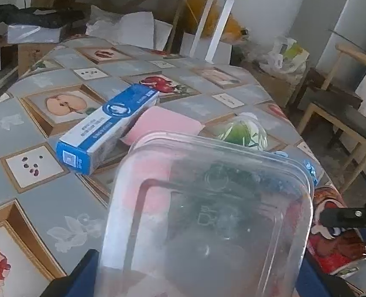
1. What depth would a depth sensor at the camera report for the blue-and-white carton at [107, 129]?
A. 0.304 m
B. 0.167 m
A. 0.304 m
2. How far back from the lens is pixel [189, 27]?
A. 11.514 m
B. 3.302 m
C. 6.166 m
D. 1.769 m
D. 1.769 m
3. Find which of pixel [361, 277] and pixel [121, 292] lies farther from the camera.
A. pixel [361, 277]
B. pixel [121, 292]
A. pixel [361, 277]
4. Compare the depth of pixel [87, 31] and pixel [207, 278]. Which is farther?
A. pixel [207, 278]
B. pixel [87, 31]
B. pixel [87, 31]
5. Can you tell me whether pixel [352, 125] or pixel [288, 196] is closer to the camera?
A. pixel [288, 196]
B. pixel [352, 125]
A. pixel [288, 196]
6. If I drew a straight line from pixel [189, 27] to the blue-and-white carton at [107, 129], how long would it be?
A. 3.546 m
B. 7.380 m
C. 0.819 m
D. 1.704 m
D. 1.704 m
